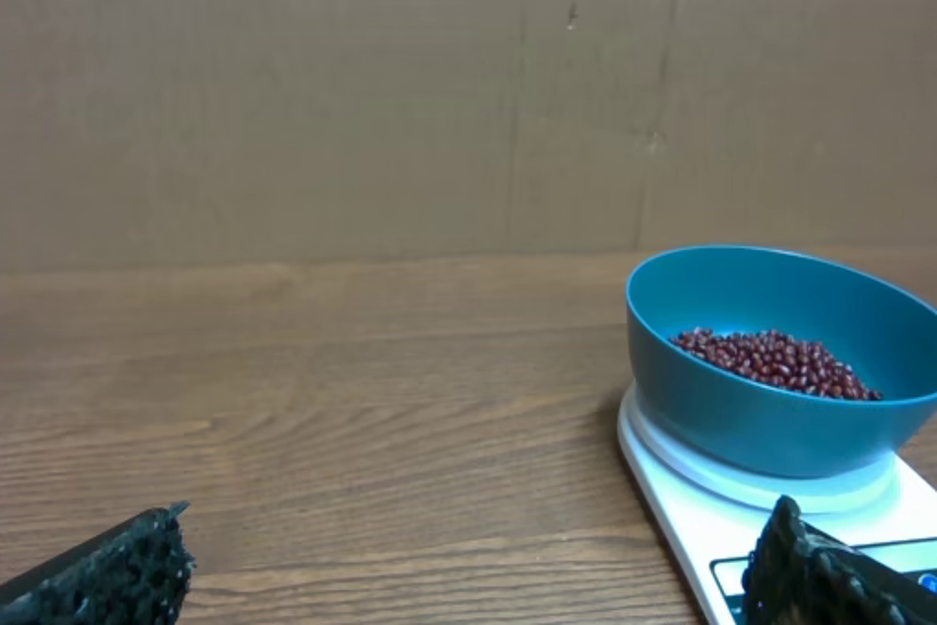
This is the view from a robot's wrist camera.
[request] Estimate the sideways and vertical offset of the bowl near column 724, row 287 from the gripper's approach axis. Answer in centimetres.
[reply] Go 16.1 cm right and 7.4 cm down.
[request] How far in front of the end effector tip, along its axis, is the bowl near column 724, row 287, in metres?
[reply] I'd say 0.295 m.
